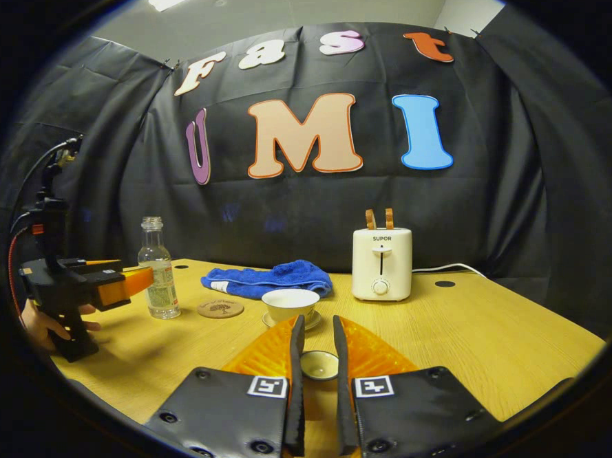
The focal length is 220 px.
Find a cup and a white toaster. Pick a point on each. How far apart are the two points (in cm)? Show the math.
Cup: pixel (303, 298), depth ≈ 34.0 cm
White toaster: pixel (380, 245), depth ≈ 42.1 cm
Offset across the image ≈ 17.1 cm
Depth offset = 42.1 − 34.0 = 8.1 cm
Total distance = √(offset across the image² + depth offset²) = √(17.1² + 8.1²) = 18.9 cm
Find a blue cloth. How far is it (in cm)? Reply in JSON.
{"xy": [246, 282], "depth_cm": 49.3}
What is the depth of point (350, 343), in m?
0.102
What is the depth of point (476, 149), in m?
0.536
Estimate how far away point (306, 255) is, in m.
0.726
